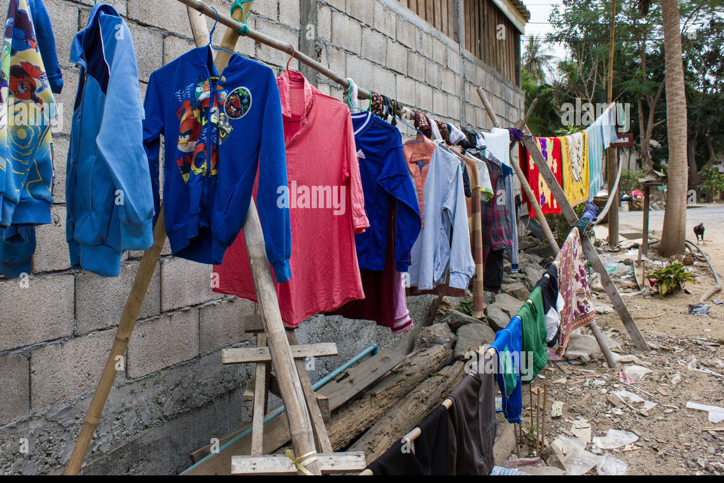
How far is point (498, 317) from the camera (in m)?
5.762
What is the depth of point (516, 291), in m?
7.090
